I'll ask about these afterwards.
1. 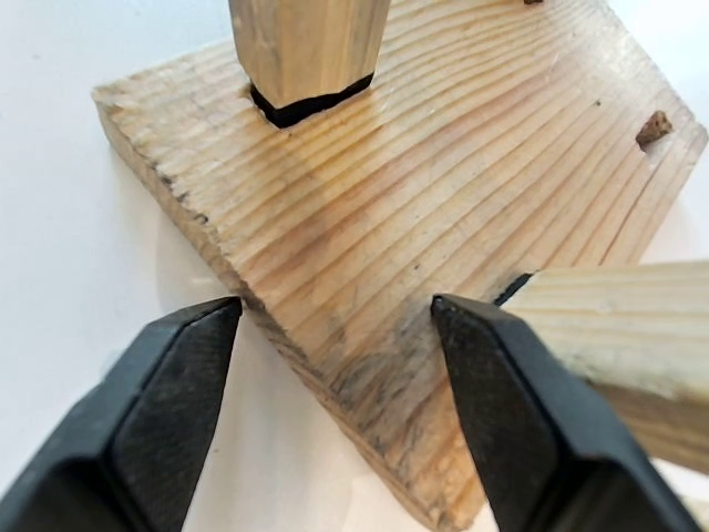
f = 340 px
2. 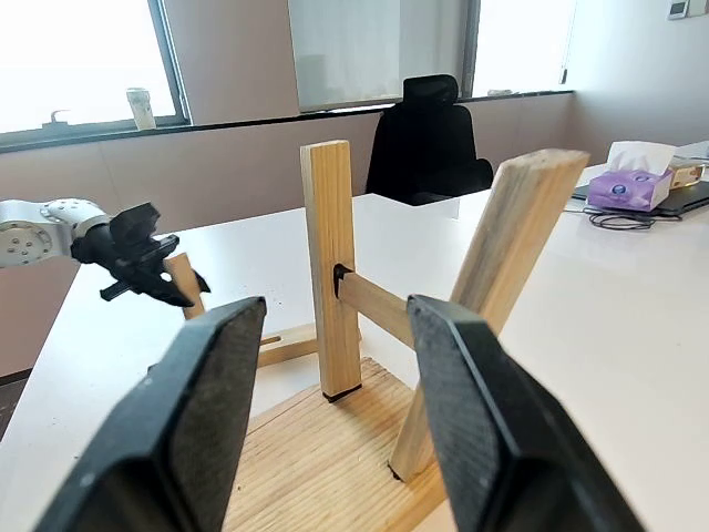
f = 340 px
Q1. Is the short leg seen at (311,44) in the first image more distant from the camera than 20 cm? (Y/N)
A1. N

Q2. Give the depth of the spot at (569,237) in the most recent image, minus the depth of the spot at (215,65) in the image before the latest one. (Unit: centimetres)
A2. 52.0 cm

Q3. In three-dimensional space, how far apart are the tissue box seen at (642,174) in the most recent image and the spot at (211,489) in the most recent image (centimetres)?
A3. around 88.9 cm

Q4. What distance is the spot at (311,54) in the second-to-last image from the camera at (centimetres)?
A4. around 9.0 cm

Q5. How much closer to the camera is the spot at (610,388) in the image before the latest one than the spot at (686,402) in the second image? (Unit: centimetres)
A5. 22.3 cm

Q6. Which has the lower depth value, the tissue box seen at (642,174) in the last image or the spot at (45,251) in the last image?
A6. the spot at (45,251) in the last image

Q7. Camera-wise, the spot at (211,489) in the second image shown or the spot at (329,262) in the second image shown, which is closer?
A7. the spot at (211,489) in the second image shown

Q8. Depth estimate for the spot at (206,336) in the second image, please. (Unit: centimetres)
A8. around 7.4 cm

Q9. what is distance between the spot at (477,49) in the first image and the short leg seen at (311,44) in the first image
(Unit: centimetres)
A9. around 10.0 cm

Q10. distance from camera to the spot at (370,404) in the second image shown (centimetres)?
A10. around 29.0 cm

